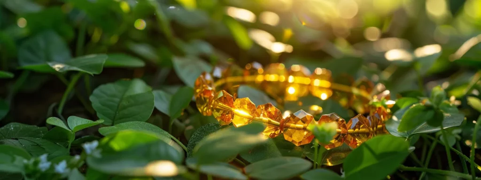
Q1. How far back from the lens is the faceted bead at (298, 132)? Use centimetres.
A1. It's roughly 16.4 cm from the lens.

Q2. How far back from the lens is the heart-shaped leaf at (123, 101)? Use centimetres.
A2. It's roughly 17.5 cm from the lens.

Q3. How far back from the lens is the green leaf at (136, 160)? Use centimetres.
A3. It's roughly 12.5 cm from the lens.

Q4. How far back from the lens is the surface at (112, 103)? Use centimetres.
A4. It's roughly 17.7 cm from the lens.

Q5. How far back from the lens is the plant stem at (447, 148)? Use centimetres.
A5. It's roughly 15.5 cm from the lens.

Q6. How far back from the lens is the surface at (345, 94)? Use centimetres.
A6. It's roughly 23.4 cm from the lens.

